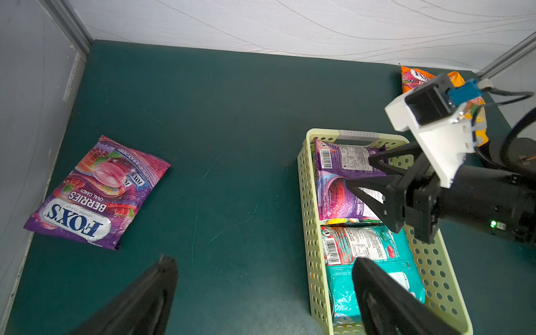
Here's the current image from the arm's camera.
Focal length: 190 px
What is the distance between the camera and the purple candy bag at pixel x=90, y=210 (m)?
Close to 0.278 m.
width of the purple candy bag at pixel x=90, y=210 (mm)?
I'd put it at 118 mm.
